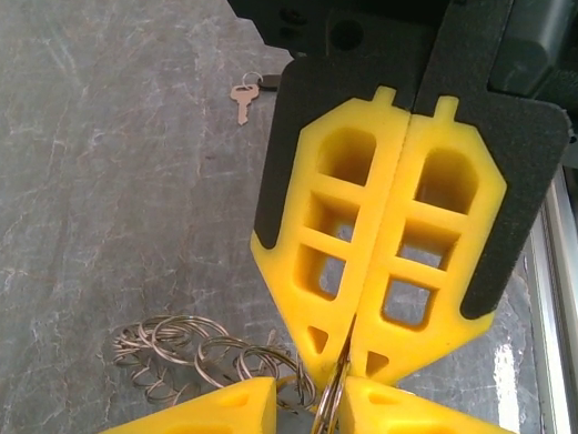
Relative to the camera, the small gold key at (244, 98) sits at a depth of 387 mm.
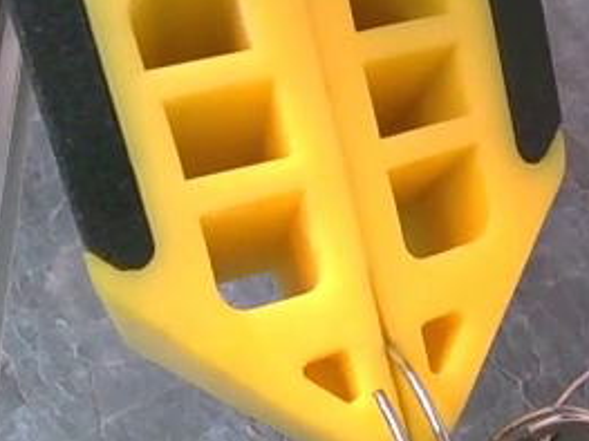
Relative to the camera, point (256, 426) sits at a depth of 257 mm.
